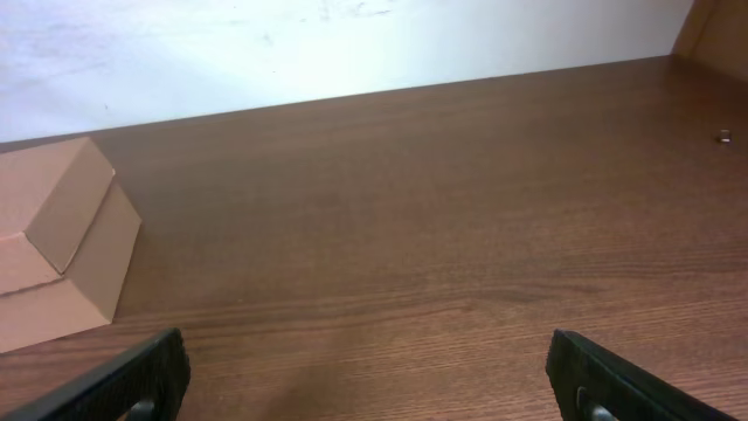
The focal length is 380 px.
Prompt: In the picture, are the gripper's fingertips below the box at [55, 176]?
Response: yes

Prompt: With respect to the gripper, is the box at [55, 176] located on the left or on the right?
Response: left

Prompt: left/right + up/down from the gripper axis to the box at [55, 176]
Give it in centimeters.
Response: left by 24.0 cm, down by 2.4 cm

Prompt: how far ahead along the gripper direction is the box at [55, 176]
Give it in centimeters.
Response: 19.6 cm

